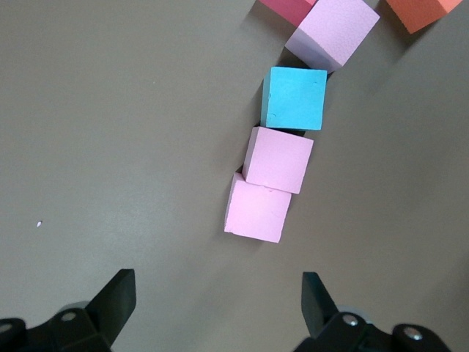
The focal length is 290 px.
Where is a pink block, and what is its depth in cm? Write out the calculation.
Position in the image: (277, 155)
Opposite edges: (270, 187), (283, 133)
Size in pixels = √((283 - 270)² + (187 - 133)²) = 56 px
Actual size ≈ 5.9 cm
Depth = focal length × actual size / size in pixels = 290 × 5.9 / 56 = 30.6 cm
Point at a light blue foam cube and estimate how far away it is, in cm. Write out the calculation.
Position in the image: (294, 92)
Opposite edges: (291, 128), (295, 68)
Size in pixels = √((295 - 291)² + (128 - 68)²) = 60 px
Actual size ≈ 6.1 cm
Depth = focal length × actual size / size in pixels = 290 × 6.1 / 60 = 29.5 cm
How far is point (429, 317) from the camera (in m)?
0.407
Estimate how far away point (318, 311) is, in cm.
11.9
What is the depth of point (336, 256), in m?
0.387
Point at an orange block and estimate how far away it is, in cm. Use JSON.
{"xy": [415, 14], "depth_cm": 31.8}
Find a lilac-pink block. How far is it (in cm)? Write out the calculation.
Position in the image: (256, 210)
Opposite edges: (229, 201), (285, 216)
Size in pixels = √((285 - 229)² + (216 - 201)²) = 58 px
Actual size ≈ 6.4 cm
Depth = focal length × actual size / size in pixels = 290 × 6.4 / 58 = 32.0 cm
